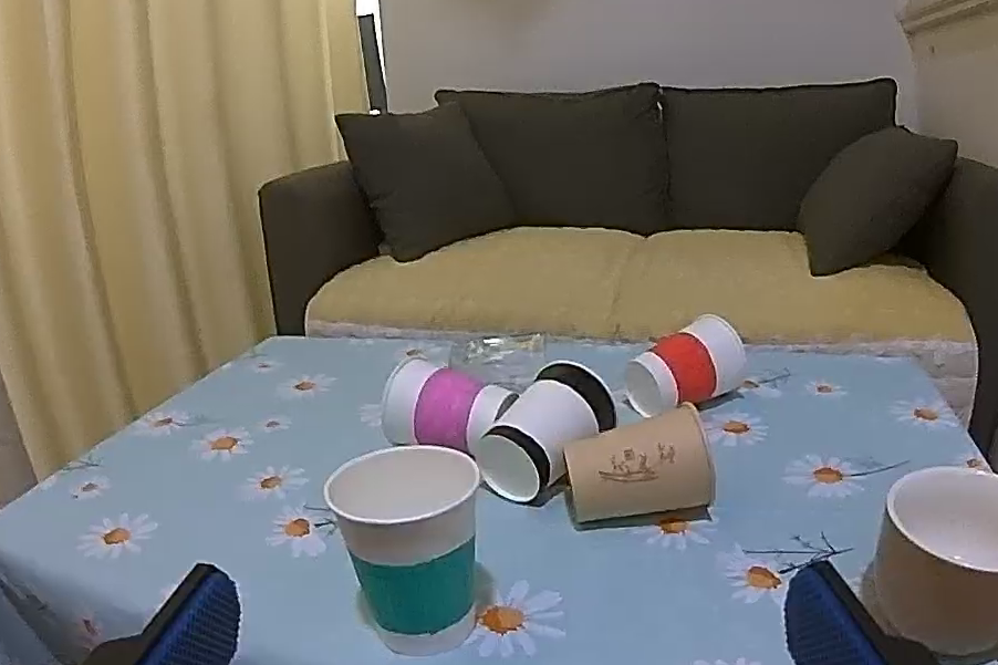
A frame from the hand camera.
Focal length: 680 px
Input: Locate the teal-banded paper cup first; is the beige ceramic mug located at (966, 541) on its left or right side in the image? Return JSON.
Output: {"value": "right"}
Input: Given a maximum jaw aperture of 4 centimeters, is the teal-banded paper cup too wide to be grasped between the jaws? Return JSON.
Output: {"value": true}
